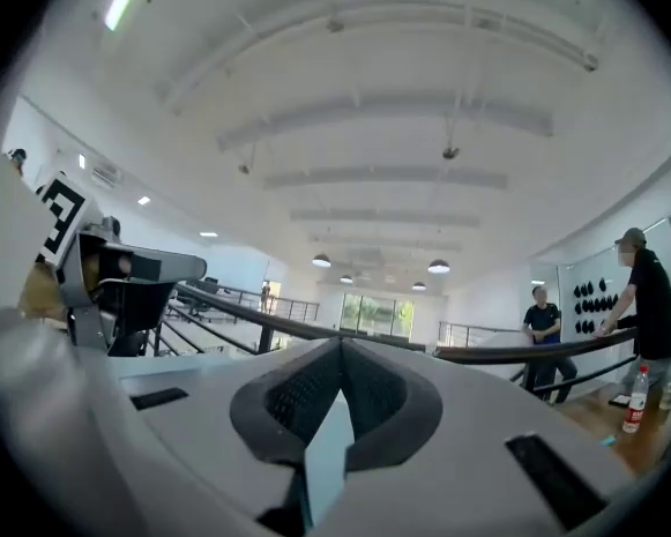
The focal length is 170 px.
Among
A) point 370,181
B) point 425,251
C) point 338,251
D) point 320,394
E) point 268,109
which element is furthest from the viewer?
point 338,251

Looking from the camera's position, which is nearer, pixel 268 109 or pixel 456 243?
pixel 268 109

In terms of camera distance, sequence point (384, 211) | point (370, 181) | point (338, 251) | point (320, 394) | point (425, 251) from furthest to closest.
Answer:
point (338, 251) → point (425, 251) → point (384, 211) → point (370, 181) → point (320, 394)

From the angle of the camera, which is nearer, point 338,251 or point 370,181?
point 370,181

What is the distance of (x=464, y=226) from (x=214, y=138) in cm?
588.7

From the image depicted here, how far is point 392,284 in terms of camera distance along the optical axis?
6.26m

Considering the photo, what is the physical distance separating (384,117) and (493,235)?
4.12 metres

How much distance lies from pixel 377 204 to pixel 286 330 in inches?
145.43

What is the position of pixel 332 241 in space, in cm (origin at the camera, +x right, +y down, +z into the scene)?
(-11.7, -87.3, 567.1)

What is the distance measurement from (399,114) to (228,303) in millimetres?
2817

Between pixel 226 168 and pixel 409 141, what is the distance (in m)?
3.61

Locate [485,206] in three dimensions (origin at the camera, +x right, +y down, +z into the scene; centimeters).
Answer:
(327.0, -131.1, 289.5)

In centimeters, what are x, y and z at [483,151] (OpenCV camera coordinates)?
(233.8, -181.5, 186.1)

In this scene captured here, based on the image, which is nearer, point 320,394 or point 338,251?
point 320,394

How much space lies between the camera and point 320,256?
4496mm

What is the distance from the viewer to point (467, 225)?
3493 mm

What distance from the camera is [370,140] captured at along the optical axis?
2.34 meters

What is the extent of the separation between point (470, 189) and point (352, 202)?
2.60m

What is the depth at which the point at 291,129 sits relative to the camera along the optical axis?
88.40 inches

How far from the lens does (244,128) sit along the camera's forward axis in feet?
7.53

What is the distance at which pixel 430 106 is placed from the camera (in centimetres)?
152.4

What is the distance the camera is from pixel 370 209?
4.07 meters

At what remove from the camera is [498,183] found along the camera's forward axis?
2.27m
